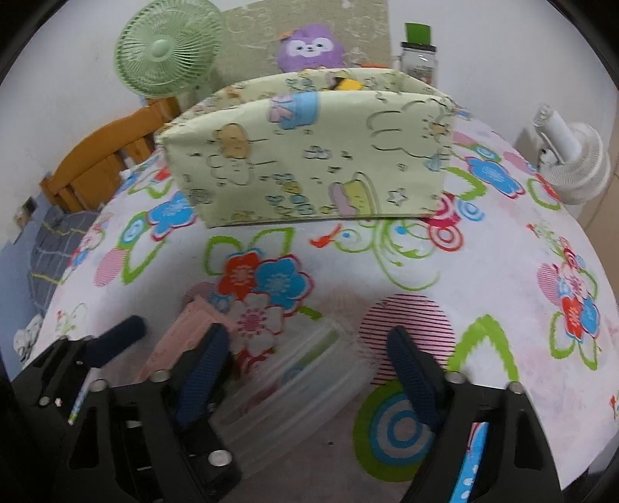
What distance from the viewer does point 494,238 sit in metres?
0.15

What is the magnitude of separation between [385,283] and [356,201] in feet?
0.20

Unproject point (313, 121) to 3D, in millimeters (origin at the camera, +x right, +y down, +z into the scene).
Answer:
(3, -79, 114)

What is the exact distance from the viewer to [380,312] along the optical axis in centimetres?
13.3

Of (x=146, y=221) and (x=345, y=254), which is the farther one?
(x=146, y=221)

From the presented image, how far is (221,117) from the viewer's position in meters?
0.11

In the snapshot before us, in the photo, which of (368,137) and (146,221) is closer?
(368,137)

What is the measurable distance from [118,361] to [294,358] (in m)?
0.14

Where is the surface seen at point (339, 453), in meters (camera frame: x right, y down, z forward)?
(0.016, 0.092, 0.089)

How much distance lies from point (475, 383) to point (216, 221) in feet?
0.72

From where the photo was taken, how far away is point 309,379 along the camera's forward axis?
0.380 ft

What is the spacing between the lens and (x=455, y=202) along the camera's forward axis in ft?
0.59

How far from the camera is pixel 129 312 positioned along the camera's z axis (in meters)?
0.16

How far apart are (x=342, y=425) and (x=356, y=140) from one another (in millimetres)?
154

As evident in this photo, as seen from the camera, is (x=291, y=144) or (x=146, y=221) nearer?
(x=291, y=144)

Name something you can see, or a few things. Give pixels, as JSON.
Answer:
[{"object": "clear pack", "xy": [298, 383]}]

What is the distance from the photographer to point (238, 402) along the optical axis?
111 millimetres

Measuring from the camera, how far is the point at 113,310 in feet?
0.53
